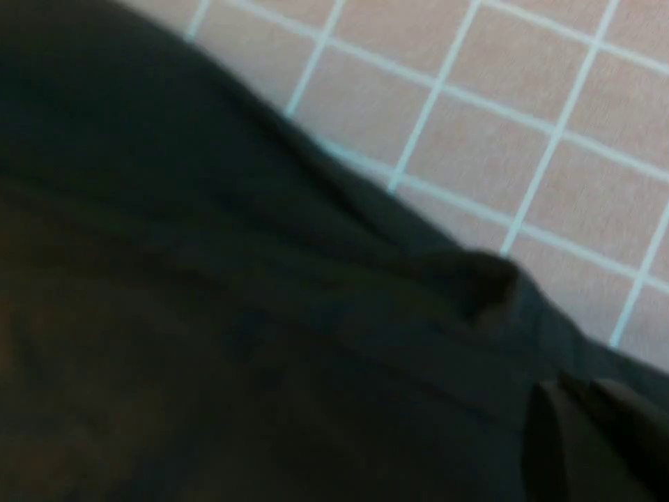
**Is the dark shirt located at (235, 313) out past 5 inches from the camera? Answer in JSON.**
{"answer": true}

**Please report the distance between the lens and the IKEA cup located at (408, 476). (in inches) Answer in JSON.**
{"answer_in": null}

**Please give distance of the point at (305, 425) from the point at (263, 351). (in inches) Answer in JSON.**
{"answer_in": 1.2}

